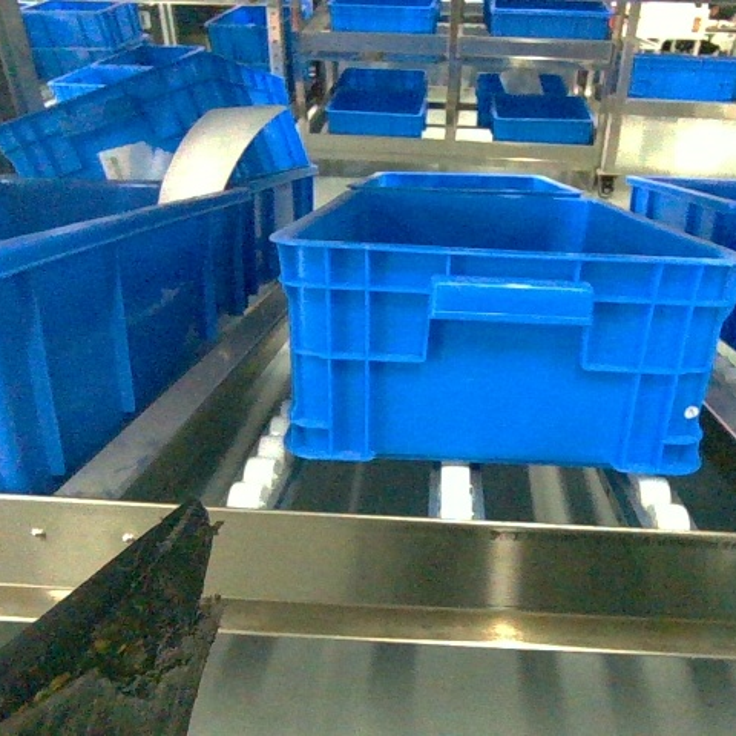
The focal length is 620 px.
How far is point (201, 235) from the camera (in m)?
0.63
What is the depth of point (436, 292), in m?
0.38
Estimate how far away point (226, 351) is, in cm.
62.0
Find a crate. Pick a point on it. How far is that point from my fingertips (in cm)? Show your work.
Where the fingertips would meet: at (480, 519), depth ≈ 10.0 cm
Crate: at (506, 328), depth ≈ 40.7 cm
Ahead = object depth − fingertip depth = 40.7 − 10.0 = 30.7 cm
Right of the fingertips ≈ 4.4 cm
Down from the fingertips ≈ -5.7 cm
Distance = √(ahead² + right² + down²) = √(30.7² + 4.4² + (-5.7)²) = 31.5 cm
